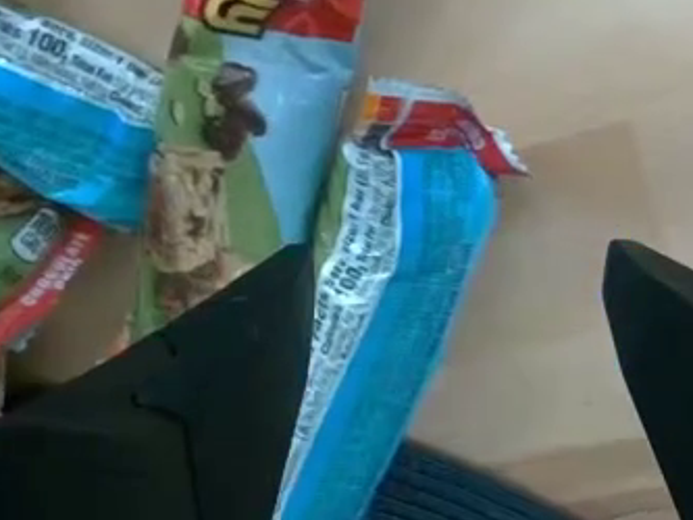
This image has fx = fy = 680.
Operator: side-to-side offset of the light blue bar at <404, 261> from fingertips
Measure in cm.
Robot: left 1.2
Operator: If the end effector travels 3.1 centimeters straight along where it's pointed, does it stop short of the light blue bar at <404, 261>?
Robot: no
